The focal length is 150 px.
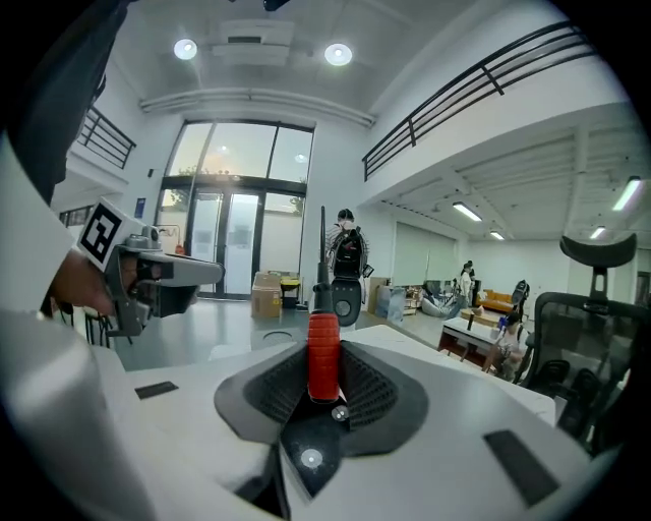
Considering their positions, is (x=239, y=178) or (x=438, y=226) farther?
(x=438, y=226)

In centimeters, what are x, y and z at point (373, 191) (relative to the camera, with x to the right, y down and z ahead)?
(95.9, -138.5, 272.7)

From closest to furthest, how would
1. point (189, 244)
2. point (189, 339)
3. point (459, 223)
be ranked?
point (189, 339) < point (189, 244) < point (459, 223)

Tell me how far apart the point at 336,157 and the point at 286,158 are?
1.153 m

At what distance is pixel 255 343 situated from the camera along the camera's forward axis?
0.380m

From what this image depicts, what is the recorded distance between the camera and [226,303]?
2855 mm

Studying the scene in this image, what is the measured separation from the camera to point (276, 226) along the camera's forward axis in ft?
10.419

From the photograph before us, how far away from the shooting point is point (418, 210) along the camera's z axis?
3517 mm

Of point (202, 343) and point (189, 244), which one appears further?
point (189, 244)

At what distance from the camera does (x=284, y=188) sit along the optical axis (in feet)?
10.172

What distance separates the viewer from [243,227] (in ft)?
9.759

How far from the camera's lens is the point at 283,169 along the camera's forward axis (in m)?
3.081

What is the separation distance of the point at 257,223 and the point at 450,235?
18.852 feet

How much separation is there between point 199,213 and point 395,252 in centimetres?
472.9

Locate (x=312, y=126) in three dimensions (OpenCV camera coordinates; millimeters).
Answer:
(-287, -3455, 3108)

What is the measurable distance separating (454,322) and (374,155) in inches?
134.67

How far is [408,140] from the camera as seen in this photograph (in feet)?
6.696

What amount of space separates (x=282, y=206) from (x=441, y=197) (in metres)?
3.421

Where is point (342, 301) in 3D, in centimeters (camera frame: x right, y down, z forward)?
(16.6, 35.2, 137.7)

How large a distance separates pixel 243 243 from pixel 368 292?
9.973 feet

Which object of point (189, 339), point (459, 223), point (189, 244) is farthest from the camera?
point (459, 223)

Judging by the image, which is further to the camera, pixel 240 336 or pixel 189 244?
pixel 189 244

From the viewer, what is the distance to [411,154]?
69.06 inches
